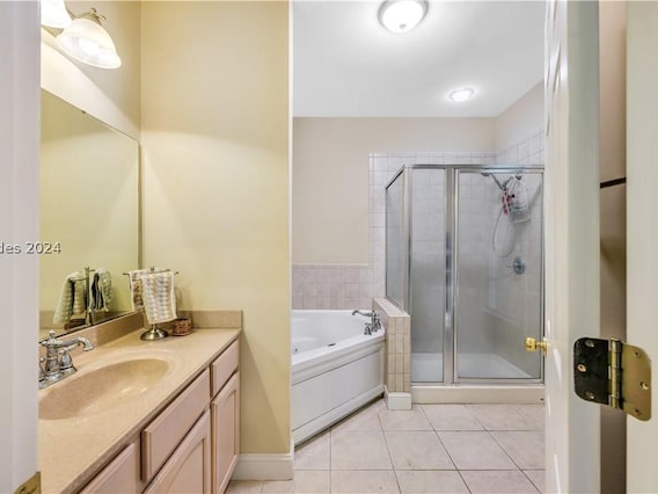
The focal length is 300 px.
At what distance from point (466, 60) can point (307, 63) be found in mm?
1273

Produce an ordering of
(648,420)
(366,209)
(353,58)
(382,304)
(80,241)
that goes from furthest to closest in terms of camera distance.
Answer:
1. (366,209)
2. (382,304)
3. (353,58)
4. (80,241)
5. (648,420)

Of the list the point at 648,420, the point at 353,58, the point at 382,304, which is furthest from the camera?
the point at 382,304

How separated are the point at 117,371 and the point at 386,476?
146cm

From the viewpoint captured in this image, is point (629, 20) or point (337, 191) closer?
point (629, 20)

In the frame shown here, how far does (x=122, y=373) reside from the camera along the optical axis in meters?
1.18

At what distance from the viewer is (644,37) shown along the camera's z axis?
36 centimetres

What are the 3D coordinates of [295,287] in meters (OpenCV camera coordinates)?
(-0.37, 0.45, 3.37)

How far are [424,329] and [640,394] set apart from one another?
2553mm

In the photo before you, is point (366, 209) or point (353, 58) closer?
point (353, 58)

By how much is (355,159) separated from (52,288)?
9.47ft

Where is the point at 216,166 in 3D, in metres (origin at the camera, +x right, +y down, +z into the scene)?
(-0.62, -0.44, 1.65)

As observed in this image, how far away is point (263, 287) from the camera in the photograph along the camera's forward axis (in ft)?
5.41

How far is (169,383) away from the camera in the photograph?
977 mm

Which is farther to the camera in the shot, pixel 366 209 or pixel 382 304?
pixel 366 209

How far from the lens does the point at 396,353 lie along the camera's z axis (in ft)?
7.76

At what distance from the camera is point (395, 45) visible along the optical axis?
218 cm

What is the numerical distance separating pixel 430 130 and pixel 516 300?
204 cm

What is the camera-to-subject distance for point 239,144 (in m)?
1.64

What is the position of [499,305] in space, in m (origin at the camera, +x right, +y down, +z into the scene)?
(1.65, 0.57, 2.87)

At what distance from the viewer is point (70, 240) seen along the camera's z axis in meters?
1.23

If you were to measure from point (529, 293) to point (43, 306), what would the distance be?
3317 millimetres

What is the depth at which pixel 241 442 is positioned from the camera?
1.63 meters
